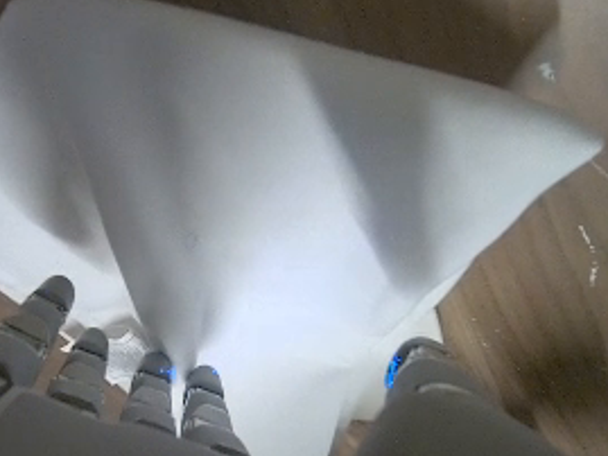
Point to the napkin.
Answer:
(233, 202)

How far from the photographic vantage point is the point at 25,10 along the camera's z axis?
145 mm

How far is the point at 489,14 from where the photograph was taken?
6.11 inches

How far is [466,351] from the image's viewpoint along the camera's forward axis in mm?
277

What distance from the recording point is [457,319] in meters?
0.26

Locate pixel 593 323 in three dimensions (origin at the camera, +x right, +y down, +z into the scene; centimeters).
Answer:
(12.1, 4.1, 25.0)

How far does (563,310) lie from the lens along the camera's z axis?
24.5cm

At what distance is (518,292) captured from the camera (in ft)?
0.78

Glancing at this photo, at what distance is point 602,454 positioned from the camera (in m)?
0.35

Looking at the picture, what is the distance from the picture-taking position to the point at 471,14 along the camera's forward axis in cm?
15.5

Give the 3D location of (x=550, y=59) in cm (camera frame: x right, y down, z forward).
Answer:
(6.4, -4.0, 16.4)
